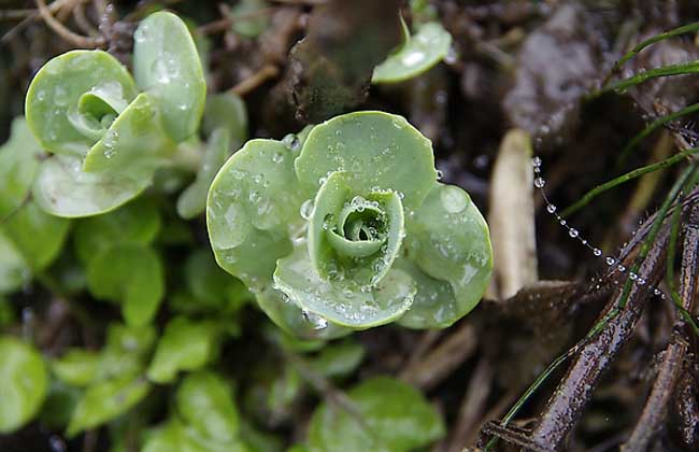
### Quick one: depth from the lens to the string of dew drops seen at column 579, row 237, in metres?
Roughly 0.191 metres.

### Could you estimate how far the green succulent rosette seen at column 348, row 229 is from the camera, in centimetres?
Roughly 17.6 centimetres.

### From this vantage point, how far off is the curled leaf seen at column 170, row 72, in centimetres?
Roughly 18.8 centimetres.

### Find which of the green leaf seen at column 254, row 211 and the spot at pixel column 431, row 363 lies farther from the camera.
The spot at pixel column 431, row 363.

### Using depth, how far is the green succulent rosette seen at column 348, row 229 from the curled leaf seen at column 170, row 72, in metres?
Roughly 0.040 metres.

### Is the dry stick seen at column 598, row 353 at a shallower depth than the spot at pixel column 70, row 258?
Yes.

